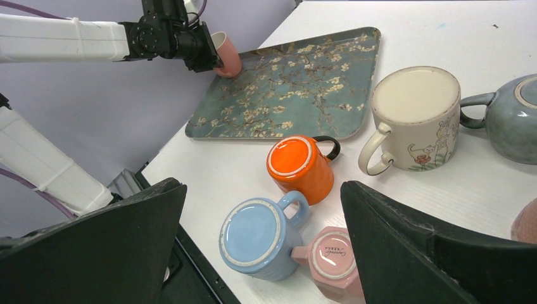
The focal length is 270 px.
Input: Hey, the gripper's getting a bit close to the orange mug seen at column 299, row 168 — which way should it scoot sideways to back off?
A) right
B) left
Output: B
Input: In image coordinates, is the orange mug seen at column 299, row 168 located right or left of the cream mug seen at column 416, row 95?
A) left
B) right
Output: A
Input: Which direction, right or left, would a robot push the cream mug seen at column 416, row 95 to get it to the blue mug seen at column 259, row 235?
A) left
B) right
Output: A
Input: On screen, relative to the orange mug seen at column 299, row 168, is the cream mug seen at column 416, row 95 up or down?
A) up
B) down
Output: A
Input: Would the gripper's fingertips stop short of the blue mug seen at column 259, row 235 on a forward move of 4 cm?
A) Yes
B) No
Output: A
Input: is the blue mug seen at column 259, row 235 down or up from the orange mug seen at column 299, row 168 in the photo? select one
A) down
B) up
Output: A
